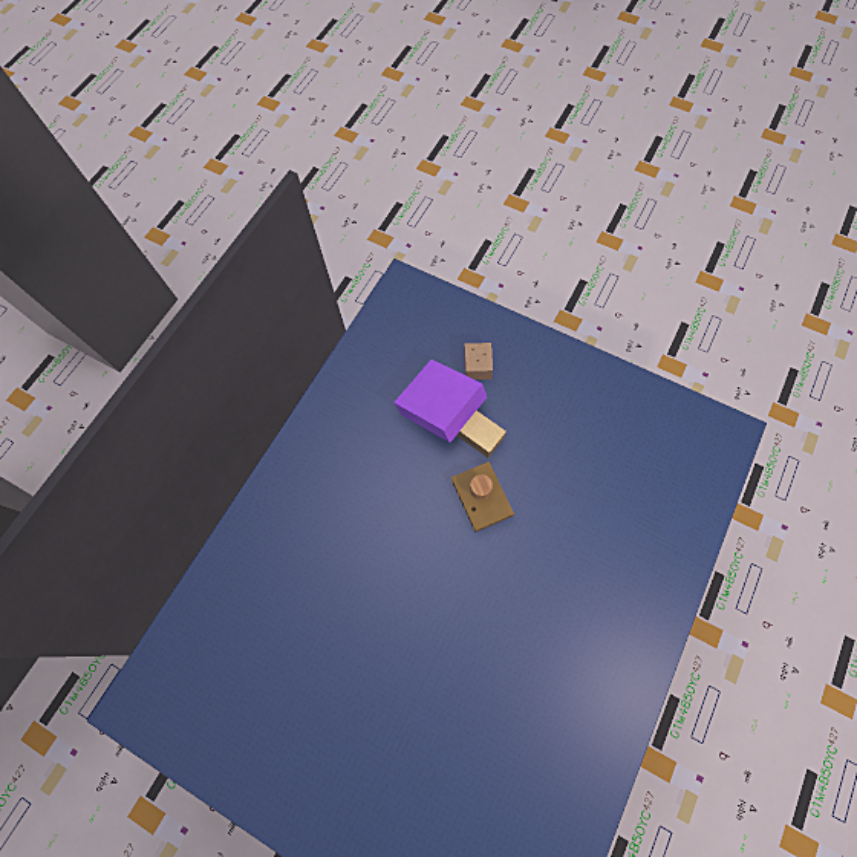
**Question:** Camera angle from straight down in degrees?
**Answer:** 21

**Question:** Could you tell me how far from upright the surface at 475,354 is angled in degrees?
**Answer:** 89

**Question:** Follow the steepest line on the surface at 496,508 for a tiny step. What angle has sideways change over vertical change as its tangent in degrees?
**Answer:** 90

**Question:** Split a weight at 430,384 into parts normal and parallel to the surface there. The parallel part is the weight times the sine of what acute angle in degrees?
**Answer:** 20

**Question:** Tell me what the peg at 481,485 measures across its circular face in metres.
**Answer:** 0.038

